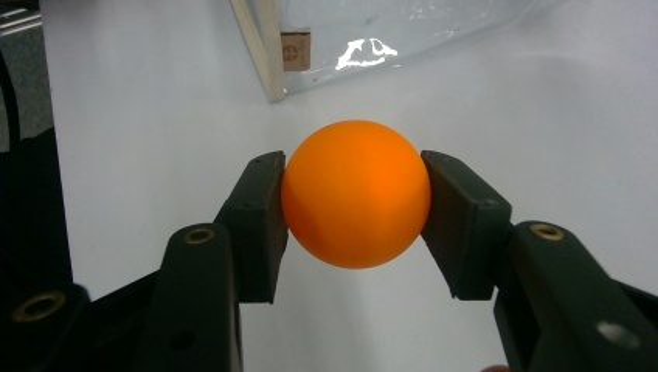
Say how far the surface at (194, 99) is from the small smooth orange ball near (356, 203).
8.0 inches.

Depth of the surface at (250, 241) from the viewer?
3.1 inches.

Tell me the distance from the viewpoint to the small smooth orange ball near (356, 203).
3.4 inches.

